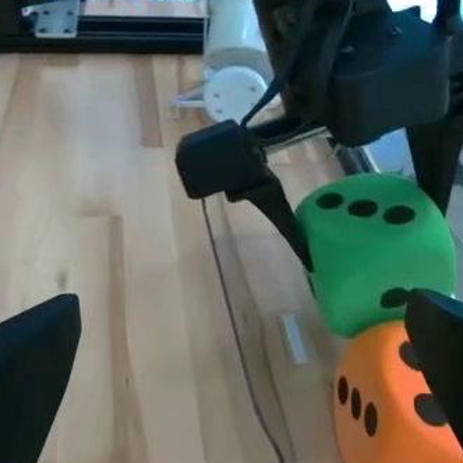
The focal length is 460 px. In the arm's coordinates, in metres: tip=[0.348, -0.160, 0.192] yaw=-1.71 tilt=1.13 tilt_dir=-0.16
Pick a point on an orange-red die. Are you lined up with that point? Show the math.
Orange-red die: pixel (396, 402)
Going straight down, the gripper lands: below the picture
Gap right in the picture ≈ 0.088 m
Gap up in the picture ≈ 0.036 m
Picture right, in the arm's axes = (cos(yaw), sin(yaw)) = (cos(-1.71), sin(-1.71)) = (-0.139, -0.990)
Picture up, in the arm's axes = (-sin(yaw), cos(yaw)) = (0.990, -0.139)
Move = gap right · picture right + gap up · picture up = 0.088 · (-0.139, -0.990) + 0.036 · (0.990, -0.139) = (0.023, -0.092) m
Goal = tip + move = (0.348, -0.160) + (0.023, -0.092) = (0.371, -0.252) m
Distance to move = √(0.023² + (-0.092)²) = 0.095 m
Lined up (within 0.02 m)? 0.095 ≥ 0.02, so no
